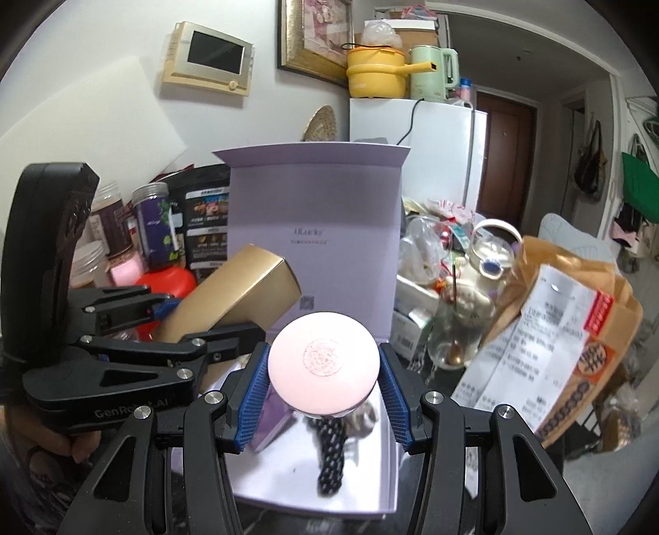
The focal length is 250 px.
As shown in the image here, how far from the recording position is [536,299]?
0.171 metres

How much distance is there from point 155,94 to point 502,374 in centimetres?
66.7

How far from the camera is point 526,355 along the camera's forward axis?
0.571 feet

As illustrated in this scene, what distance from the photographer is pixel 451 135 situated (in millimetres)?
691

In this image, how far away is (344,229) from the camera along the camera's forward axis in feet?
0.995

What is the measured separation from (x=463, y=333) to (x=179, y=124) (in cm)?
64.8

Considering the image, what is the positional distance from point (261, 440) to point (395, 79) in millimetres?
1041

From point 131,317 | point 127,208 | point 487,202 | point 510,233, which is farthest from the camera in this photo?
point 487,202

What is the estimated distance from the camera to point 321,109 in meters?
0.488

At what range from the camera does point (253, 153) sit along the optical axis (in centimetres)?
26.4

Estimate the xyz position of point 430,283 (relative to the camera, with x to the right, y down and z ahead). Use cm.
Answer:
(18.0, 0.4, 40.5)

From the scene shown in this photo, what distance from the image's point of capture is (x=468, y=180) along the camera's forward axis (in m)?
0.748

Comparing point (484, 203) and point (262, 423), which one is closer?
point (262, 423)

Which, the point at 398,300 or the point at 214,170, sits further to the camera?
the point at 398,300

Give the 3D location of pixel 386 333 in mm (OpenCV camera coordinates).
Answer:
(81, 69, 324)

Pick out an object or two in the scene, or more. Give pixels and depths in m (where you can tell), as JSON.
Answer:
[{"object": "open lilac case", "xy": [288, 485], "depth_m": 0.208}, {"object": "brown bag", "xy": [625, 312]}, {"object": "pink jar", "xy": [324, 363], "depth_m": 0.105}]

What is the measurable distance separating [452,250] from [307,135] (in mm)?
464

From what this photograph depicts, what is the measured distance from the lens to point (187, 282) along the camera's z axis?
277 millimetres
